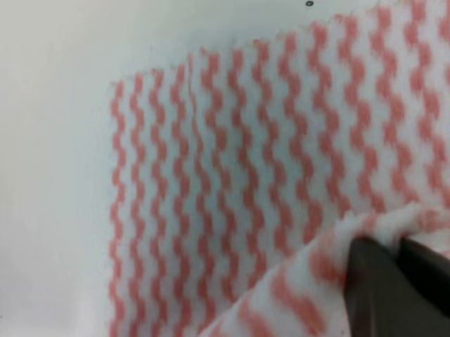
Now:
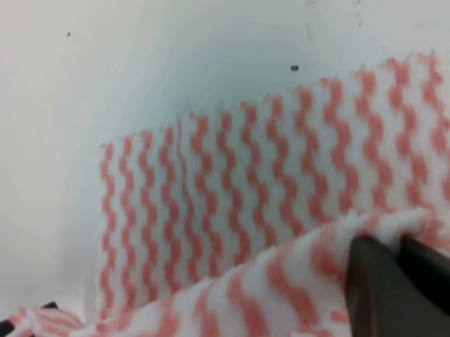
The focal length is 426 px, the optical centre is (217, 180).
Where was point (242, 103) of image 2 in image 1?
[255, 40]
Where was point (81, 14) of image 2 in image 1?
out of view
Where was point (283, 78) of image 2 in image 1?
[298, 15]
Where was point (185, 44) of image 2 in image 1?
out of view
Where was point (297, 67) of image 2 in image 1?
[312, 3]
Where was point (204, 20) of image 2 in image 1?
out of view
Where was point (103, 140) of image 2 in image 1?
[113, 78]
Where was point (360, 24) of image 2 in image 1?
out of view
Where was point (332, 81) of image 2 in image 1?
[347, 17]
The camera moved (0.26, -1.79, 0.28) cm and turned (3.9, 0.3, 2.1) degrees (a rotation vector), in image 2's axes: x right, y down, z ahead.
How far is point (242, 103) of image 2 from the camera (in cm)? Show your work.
Same point in image 1: (255, 40)
Lens distortion: small
With the camera's turn undone = (255, 40) rotated by (-3.9, -0.3, -2.1) degrees = (247, 70)
Shift in y = 70 - 103 = -33 px
Pixels from centre = 70 - 180 = -110 px
Depth = (focal length * move down - pixels from centre * move ahead) / shift = (426 * (-1.79) - (-110) * 0.28) / (-33) = (-762.54 - (-30.8)) / (-33) = -731.74 / (-33) = 22.2 cm
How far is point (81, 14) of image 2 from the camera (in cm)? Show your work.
Same point in image 1: out of view, so can't triangulate
Depth by eye ≈ 30.1 cm
